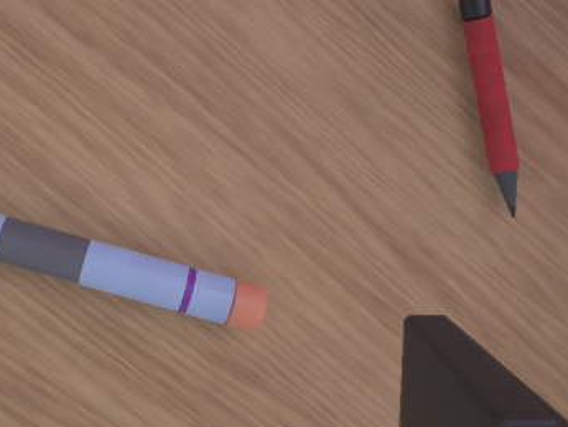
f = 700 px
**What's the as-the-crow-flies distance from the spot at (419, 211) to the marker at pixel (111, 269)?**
4.8 inches

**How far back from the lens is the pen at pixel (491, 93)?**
10.6 inches

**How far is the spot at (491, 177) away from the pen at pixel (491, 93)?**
1.4 inches

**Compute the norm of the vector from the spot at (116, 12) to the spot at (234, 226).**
3.7 inches

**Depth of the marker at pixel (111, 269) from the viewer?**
10.1 inches

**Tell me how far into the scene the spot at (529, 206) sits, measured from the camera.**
11.5 inches

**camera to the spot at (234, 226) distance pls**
10.9 inches

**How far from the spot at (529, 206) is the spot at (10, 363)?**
8.5 inches

